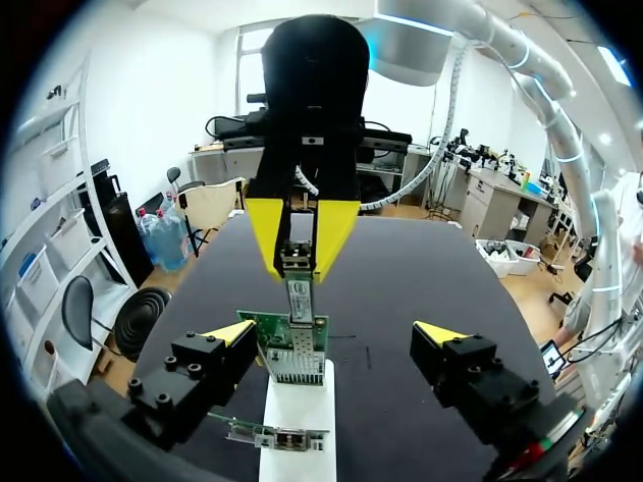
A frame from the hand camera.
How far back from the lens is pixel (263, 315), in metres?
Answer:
0.140 m
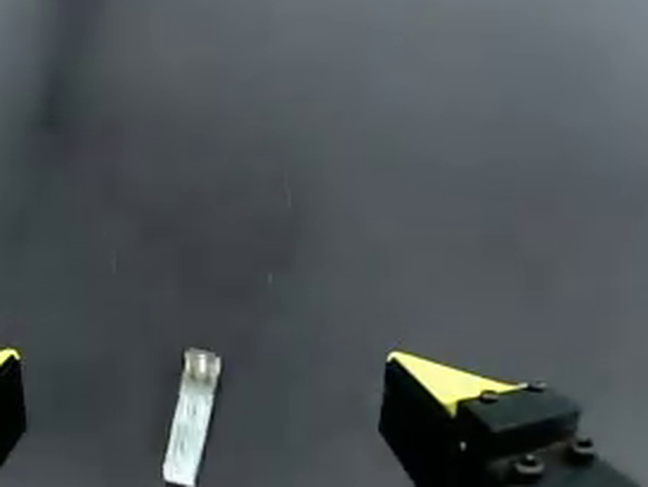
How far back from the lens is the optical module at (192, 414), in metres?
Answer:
0.190 m
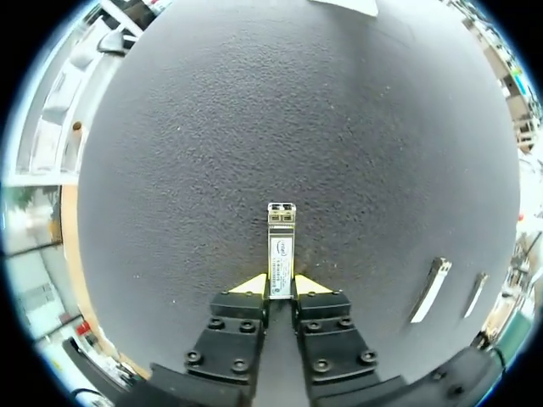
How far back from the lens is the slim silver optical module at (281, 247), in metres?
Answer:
0.096 m
